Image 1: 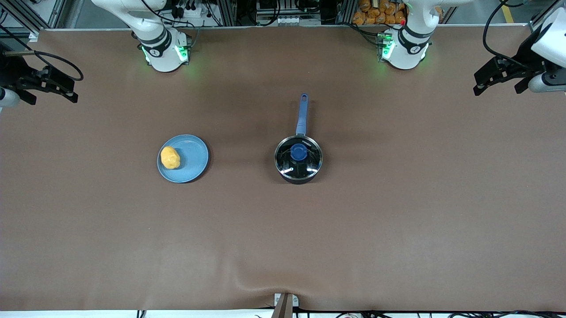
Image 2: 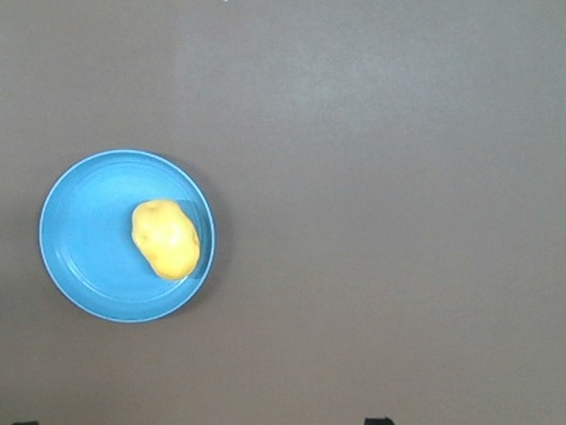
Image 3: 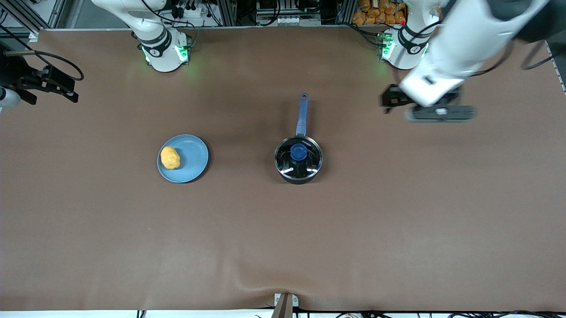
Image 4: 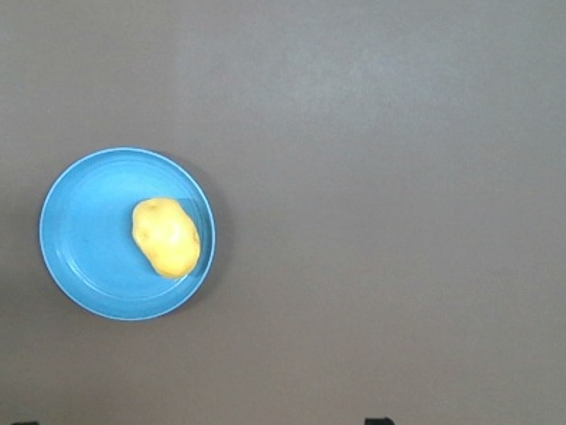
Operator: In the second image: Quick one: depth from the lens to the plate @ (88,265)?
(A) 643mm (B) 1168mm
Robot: A
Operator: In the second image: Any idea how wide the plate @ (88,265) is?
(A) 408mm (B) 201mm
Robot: B
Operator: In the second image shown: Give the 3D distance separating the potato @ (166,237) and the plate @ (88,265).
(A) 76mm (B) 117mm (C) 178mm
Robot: B
